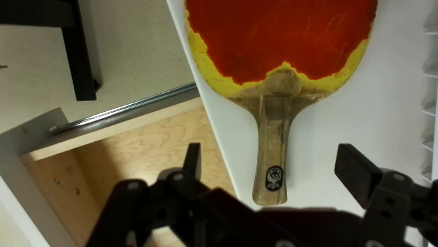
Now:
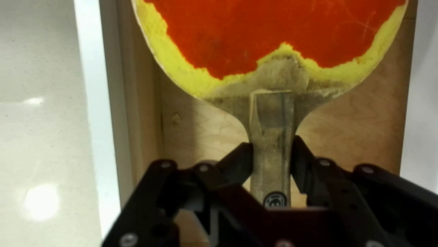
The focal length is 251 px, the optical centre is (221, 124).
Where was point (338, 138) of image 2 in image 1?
hidden
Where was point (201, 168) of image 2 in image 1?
on the gripper
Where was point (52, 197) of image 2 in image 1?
out of view
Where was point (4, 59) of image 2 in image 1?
out of view
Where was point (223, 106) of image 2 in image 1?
moved
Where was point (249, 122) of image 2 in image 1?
moved
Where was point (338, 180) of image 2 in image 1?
on the gripper
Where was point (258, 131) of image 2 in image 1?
moved
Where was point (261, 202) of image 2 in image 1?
on the gripper
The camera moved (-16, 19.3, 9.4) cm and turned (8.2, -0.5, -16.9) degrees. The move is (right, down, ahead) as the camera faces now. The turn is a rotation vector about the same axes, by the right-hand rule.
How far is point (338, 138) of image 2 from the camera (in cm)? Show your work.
Match in image 1: hidden, so can't triangulate
Estimated depth ≈ 33.8 cm
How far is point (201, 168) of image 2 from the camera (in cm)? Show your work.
Match in image 1: it moves with the camera, so can't triangulate
Estimated depth ≈ 11.9 cm
